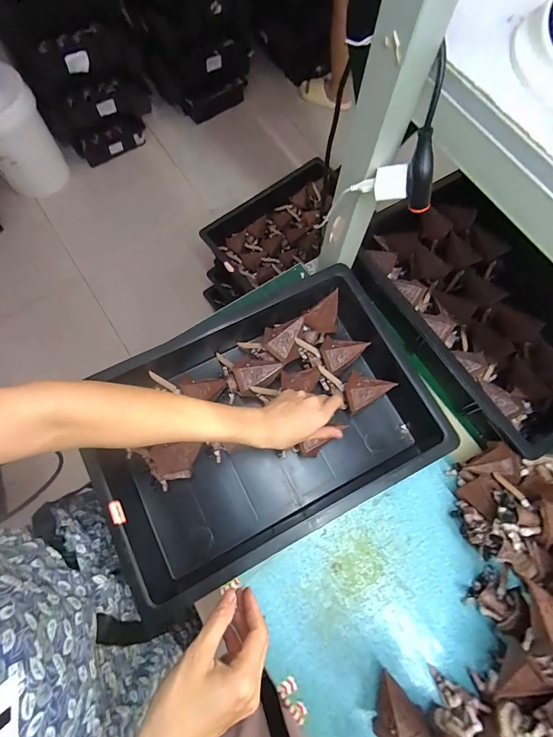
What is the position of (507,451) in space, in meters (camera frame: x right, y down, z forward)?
(0.323, 0.116, 0.503)

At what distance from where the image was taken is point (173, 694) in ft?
0.893

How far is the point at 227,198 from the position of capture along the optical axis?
162.1 centimetres

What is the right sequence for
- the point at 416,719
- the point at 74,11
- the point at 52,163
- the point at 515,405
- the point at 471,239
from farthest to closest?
the point at 52,163, the point at 74,11, the point at 471,239, the point at 515,405, the point at 416,719

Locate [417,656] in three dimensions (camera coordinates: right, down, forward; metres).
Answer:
(0.190, 0.386, 0.483)

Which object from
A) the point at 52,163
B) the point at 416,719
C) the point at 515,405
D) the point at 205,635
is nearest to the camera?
the point at 205,635

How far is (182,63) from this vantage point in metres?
1.390

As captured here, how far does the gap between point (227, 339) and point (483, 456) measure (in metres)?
0.416

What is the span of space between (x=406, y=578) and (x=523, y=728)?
0.573 ft

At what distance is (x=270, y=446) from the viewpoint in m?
0.451

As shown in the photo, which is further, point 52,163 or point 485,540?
point 52,163

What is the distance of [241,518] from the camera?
526mm

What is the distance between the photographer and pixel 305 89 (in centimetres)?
163.0

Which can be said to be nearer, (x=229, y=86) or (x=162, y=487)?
(x=162, y=487)

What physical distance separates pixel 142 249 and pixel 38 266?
410mm

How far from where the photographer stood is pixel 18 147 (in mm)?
1258

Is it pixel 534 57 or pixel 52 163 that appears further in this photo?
pixel 52 163

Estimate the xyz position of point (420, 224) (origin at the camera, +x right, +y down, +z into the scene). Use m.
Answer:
(0.253, -0.254, 0.635)

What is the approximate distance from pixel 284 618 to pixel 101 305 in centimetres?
141.7

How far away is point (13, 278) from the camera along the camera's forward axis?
4.706ft

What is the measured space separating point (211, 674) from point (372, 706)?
1.043 feet

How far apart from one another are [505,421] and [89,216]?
1.664 m

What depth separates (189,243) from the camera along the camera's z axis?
157.4 cm
